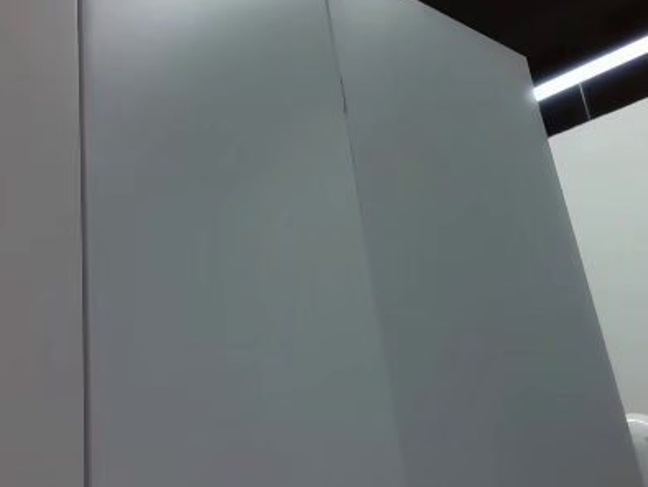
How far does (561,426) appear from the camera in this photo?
1.129 m

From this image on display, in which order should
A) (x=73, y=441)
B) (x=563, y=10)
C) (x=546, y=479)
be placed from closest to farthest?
(x=73, y=441) → (x=546, y=479) → (x=563, y=10)

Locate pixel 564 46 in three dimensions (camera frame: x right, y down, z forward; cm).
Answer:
(116.7, -95.7, 490.6)

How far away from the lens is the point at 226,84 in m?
0.882

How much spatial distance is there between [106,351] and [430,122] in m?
0.667

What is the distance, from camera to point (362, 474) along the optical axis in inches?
33.08

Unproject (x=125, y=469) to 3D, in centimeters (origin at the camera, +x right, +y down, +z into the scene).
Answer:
(-12.1, 13.8, 61.3)

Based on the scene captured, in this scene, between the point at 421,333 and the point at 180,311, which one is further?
the point at 421,333

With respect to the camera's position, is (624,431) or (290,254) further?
(624,431)

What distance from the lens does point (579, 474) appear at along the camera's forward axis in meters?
1.115

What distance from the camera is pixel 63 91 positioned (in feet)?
2.246

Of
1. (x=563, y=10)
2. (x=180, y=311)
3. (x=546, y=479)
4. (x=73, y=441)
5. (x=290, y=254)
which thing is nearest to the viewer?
(x=73, y=441)

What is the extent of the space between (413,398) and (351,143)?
276mm

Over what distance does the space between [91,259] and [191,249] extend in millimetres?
114

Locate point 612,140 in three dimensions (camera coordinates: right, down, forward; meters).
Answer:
(0.868, -0.312, 3.066)

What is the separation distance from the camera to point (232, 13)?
943 millimetres

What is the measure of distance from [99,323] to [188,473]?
117mm

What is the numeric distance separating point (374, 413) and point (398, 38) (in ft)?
1.783

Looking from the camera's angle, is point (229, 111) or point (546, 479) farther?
point (546, 479)

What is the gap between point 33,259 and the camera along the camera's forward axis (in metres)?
0.607

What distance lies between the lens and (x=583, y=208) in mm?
3073

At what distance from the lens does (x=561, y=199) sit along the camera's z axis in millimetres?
1367

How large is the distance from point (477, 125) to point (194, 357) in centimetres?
69.2
